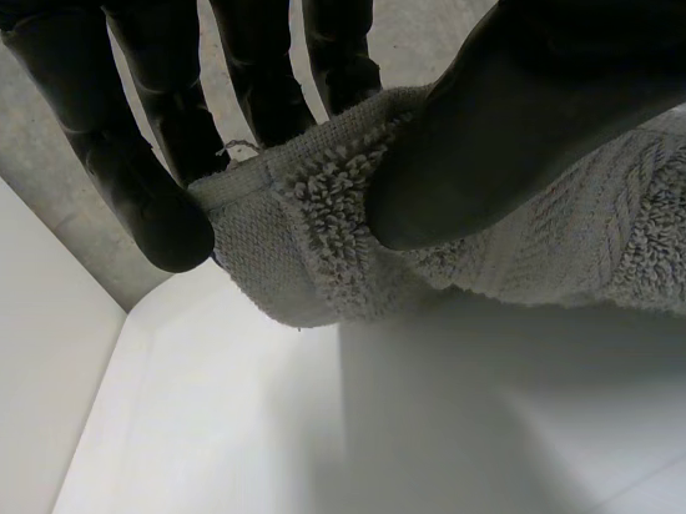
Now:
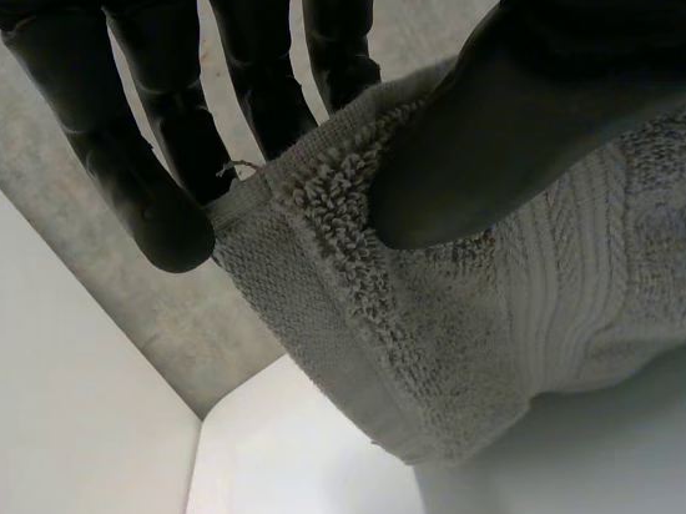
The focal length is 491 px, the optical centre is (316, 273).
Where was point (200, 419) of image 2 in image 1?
[125, 312]
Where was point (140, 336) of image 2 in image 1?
[52, 215]
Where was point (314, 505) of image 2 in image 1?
[230, 384]
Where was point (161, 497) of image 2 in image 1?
[64, 384]
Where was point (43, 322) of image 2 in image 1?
out of view
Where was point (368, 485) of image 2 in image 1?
[293, 358]
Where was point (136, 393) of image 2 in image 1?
[42, 274]
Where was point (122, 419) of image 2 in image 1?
[18, 298]
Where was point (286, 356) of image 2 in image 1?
hidden
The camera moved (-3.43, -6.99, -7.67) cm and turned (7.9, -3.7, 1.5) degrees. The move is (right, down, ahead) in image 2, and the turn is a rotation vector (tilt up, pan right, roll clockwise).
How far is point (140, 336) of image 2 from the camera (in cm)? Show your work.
In image 1: (52, 215)
Lens distortion: small
Corrected for the turn = (52, 215) rotated by (-7.9, 3.7, -1.5) degrees = (92, 290)
Shift in x = 92 − 140 = -48 px
Pixels from centre = 92 − 316 = -224 px
Depth = (focal length × move right − pixels from centre × move ahead) / shift = (491 × (-3.43) − (-224) × (-7.67)) / (-48) = (-1684.13 − 1718.08) / (-48) = -3402.21 / (-48) = 70.9 cm
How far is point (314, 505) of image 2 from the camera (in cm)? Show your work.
In image 1: (230, 384)
Lens distortion: small
Corrected for the turn = (230, 384) rotated by (-7.9, 3.7, -1.5) degrees = (263, 458)
Shift in x = 263 − 314 = -51 px
Pixels from centre = 263 − 316 = -53 px
Depth = (focal length × move right − pixels from centre × move ahead) / shift = (491 × (-3.43) − (-53) × (-7.67)) / (-51) = (-1684.13 − 406.51) / (-51) = -2090.64 / (-51) = 41.0 cm
